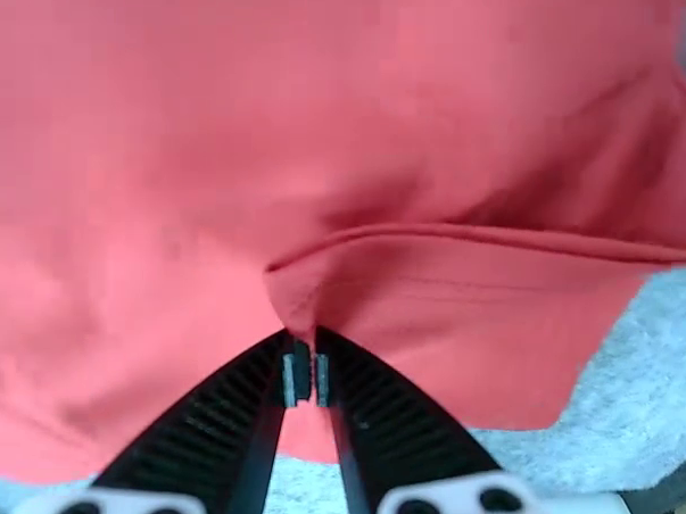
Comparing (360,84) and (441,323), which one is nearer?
(360,84)

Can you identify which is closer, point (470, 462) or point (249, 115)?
point (470, 462)

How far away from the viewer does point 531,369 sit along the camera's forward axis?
0.167 meters

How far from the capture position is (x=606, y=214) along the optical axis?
0.138 meters

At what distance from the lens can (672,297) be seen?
0.165 meters

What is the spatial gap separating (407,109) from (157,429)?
0.283ft

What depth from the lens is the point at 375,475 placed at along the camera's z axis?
83mm

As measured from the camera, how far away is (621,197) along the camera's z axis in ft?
0.448

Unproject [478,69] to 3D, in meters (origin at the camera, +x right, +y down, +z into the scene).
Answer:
(0.031, -0.042, 0.118)

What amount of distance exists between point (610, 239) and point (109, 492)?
0.425 feet

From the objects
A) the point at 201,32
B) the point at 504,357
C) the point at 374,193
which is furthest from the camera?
the point at 504,357

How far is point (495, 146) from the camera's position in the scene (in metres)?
0.128

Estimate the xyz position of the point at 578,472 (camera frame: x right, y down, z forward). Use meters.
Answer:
(0.094, 0.086, 0.211)

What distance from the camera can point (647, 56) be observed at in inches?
4.67

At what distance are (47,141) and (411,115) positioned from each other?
81mm

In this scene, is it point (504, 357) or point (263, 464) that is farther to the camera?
point (504, 357)

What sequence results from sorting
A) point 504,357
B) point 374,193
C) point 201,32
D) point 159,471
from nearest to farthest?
point 159,471 < point 201,32 < point 374,193 < point 504,357

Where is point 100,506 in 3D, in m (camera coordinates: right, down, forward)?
(-0.034, 0.035, 0.072)

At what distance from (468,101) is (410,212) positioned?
29mm

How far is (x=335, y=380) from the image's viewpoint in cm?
11.2

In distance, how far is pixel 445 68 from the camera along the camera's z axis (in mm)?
117

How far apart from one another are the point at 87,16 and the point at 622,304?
6.31 inches

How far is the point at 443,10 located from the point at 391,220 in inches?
1.87
